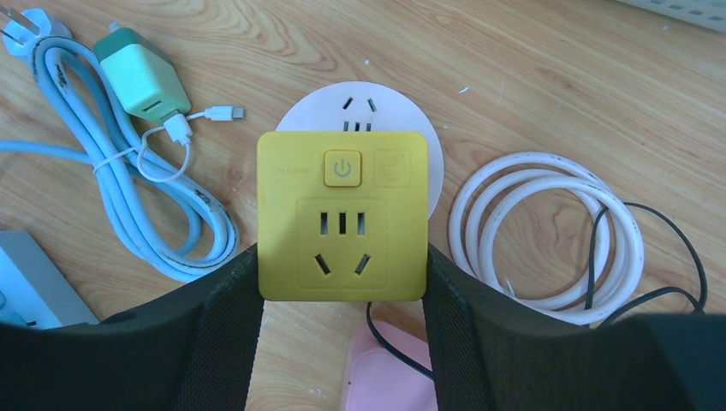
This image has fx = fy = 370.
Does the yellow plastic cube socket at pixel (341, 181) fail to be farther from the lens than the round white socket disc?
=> yes
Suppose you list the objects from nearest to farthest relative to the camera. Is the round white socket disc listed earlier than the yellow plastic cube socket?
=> no
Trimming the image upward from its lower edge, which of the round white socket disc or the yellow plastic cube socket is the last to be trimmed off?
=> the round white socket disc
